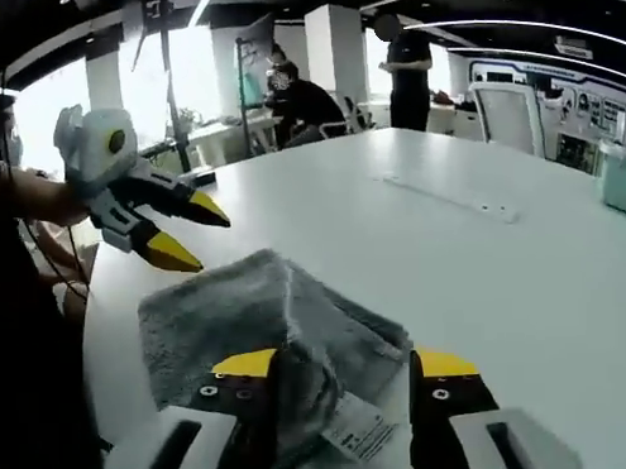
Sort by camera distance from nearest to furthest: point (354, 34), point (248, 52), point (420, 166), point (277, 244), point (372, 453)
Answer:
point (372, 453) → point (277, 244) → point (420, 166) → point (248, 52) → point (354, 34)

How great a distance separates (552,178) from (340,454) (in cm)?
73.9

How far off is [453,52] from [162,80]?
6743 millimetres

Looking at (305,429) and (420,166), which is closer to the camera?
(305,429)

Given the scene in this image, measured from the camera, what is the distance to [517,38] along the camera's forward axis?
329.0 centimetres

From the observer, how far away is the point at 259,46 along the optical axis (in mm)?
1573

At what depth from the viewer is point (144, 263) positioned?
344 millimetres

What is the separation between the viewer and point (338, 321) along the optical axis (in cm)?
19.2

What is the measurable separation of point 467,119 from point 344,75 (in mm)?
2453

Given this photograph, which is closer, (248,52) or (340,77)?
(248,52)

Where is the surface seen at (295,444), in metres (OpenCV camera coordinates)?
(-0.014, 0.128, 0.126)

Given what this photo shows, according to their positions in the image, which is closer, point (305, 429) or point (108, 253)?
point (305, 429)

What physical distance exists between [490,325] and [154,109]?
45.84 inches

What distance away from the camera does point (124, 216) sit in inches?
7.57

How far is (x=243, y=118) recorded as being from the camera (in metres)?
1.85

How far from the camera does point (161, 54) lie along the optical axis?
733 millimetres

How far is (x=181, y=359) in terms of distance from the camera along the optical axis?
0.18 m

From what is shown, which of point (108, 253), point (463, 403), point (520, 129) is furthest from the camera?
point (520, 129)

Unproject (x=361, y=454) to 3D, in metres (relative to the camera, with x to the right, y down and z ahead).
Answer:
(0.025, 0.133, 0.119)

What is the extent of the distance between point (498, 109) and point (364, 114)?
2491 mm

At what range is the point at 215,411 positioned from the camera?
6.4 centimetres

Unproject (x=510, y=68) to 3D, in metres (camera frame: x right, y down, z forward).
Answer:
(4.407, -3.840, 3.986)

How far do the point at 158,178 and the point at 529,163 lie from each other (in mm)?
879
